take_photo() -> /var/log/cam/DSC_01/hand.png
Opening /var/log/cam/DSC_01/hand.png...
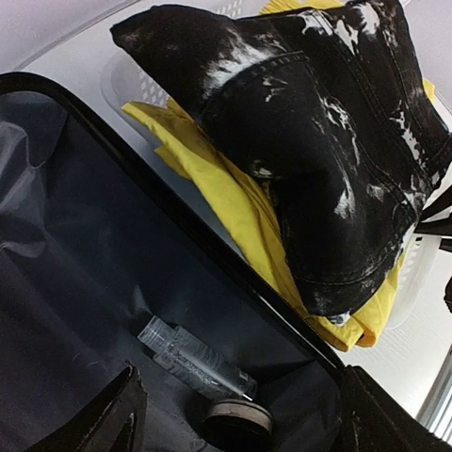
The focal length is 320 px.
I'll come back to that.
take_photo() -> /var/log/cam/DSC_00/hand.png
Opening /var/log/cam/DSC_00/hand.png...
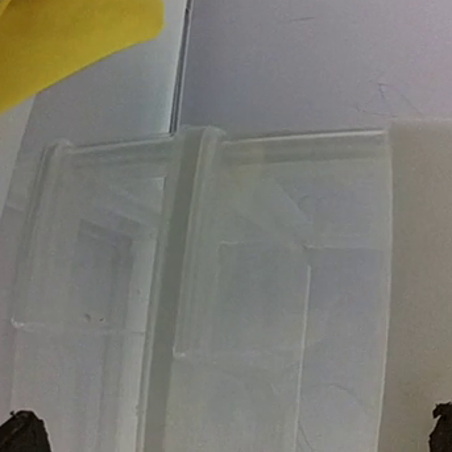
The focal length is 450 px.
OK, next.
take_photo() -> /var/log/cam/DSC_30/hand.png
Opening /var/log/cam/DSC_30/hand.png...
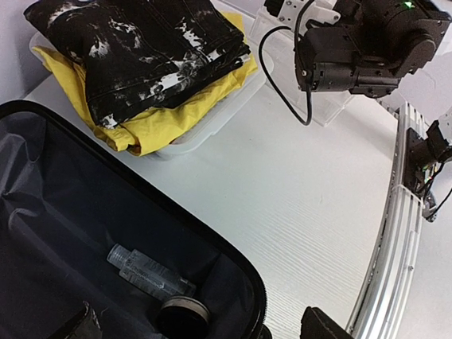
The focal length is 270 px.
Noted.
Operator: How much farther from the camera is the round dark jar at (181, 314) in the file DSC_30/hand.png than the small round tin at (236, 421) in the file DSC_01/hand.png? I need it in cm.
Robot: 5.1 centimetres.
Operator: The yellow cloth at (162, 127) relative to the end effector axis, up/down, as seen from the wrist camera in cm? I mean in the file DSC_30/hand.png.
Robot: 2.0 centimetres up.
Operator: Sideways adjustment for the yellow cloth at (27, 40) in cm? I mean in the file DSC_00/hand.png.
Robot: 4.7 centimetres left.
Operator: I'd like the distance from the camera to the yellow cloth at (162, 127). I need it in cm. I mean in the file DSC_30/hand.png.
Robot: 29.8 centimetres.
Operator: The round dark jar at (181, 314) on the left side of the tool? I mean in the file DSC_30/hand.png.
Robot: Yes.
